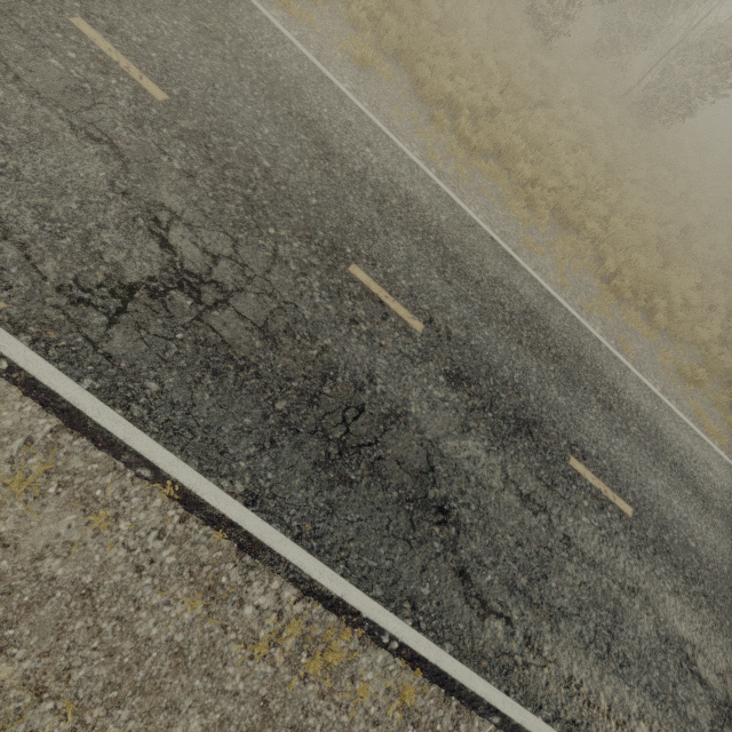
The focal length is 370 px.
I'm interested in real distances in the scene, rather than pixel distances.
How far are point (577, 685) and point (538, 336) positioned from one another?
546cm

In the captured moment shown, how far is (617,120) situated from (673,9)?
6023 millimetres

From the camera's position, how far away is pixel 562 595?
533 cm

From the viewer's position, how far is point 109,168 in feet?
14.8

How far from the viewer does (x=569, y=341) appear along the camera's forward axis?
7.75 meters

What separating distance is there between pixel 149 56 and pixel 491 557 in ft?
28.4

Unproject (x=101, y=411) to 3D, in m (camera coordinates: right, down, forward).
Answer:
(-2.67, 0.46, 3.69)

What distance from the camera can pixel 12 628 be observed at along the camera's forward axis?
303 cm

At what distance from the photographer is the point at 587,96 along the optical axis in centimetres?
1454

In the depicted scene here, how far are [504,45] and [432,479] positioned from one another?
49.1ft

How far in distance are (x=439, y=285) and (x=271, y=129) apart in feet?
12.3

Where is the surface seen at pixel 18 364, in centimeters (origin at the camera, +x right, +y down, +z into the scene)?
(-335, -2, 353)

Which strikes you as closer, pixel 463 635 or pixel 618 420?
pixel 463 635

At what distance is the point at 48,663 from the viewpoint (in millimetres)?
3049

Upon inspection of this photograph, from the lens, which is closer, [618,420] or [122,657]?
[122,657]

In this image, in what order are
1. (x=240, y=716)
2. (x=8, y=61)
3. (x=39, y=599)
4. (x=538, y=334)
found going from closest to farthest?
(x=39, y=599), (x=240, y=716), (x=8, y=61), (x=538, y=334)

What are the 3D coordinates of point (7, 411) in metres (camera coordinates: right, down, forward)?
(-3.39, 0.43, 3.46)

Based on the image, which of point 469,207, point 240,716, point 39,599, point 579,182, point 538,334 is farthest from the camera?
point 579,182

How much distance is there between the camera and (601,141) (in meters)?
12.9

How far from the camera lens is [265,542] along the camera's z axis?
12.9 ft

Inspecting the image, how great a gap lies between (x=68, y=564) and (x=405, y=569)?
346 centimetres

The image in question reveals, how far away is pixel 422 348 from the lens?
574 cm

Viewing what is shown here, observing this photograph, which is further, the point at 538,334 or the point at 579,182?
the point at 579,182
